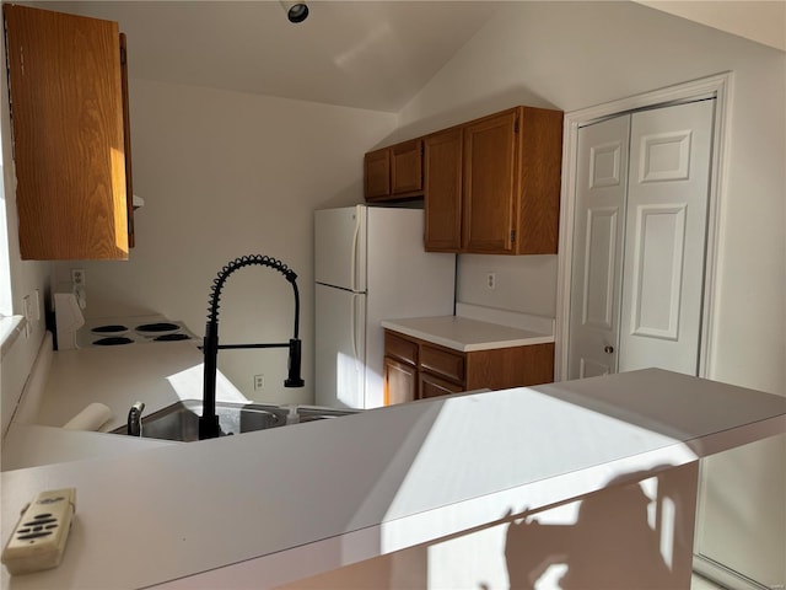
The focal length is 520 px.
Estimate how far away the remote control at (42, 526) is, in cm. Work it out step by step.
Opposite edges: (56, 489), (25, 574)
Actual size across the line of sight ≈ 8.7 cm
Size in the image = √((56 − 25)² + (574 − 489)²) = 90 px
Depth = focal length × actual size ÷ size in the image = 520 × 8.7 ÷ 90 = 50.3 cm
